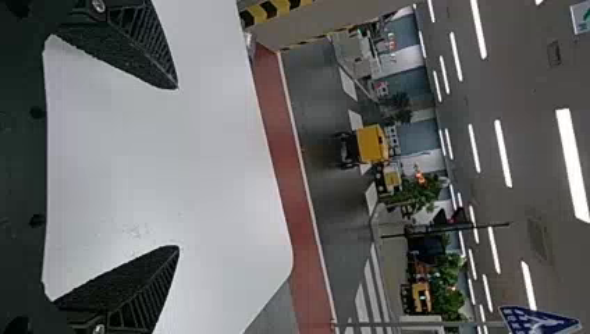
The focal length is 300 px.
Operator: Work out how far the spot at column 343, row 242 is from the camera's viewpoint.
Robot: 423.8 centimeters.
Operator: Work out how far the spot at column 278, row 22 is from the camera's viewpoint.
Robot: 239.9 centimeters.
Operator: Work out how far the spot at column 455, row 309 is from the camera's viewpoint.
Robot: 915.6 centimeters.
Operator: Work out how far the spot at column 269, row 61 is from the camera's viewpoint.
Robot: 290.1 centimeters.
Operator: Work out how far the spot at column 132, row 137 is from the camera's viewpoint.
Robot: 28.9 centimeters.
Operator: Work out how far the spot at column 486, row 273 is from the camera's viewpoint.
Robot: 939.9 centimeters.
